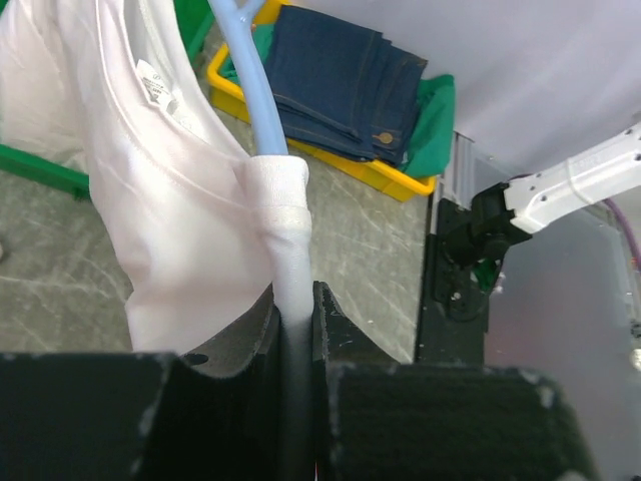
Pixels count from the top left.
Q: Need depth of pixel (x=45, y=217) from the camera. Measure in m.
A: Roughly 0.418 m
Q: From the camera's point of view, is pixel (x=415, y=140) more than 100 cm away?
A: Nope
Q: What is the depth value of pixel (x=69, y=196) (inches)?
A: Roughly 17.2 in
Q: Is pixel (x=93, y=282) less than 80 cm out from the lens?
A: Yep
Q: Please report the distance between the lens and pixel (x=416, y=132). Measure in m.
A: Roughly 0.656 m
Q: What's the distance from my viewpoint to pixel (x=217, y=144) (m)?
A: Roughly 0.168 m
